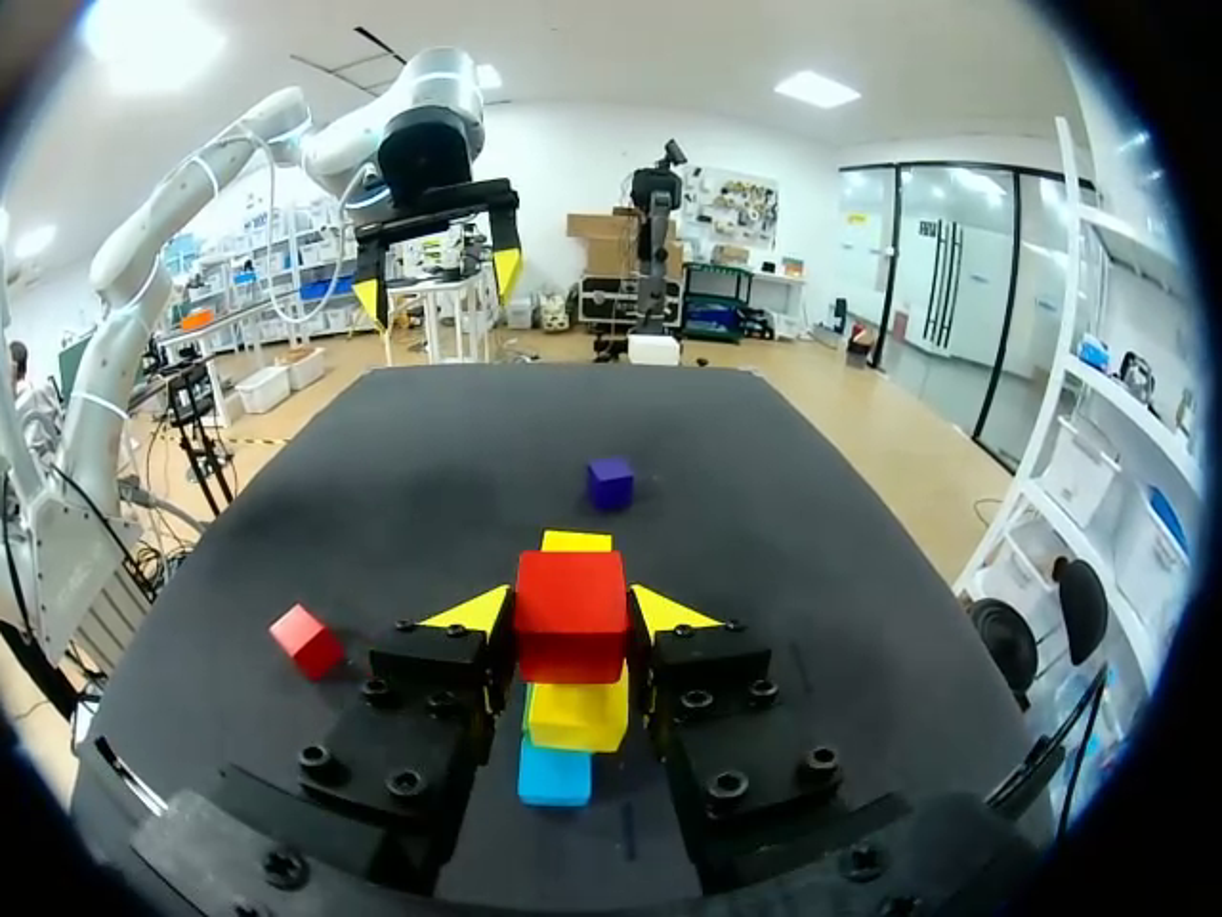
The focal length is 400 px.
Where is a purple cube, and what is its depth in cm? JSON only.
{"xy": [608, 478], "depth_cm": 32.1}
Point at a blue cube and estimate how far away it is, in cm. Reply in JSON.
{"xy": [554, 778], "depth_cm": 12.3}
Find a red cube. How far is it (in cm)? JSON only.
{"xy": [569, 597], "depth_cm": 10.4}
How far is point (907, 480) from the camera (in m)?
1.675
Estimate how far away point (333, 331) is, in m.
3.761
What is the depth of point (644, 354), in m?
2.387
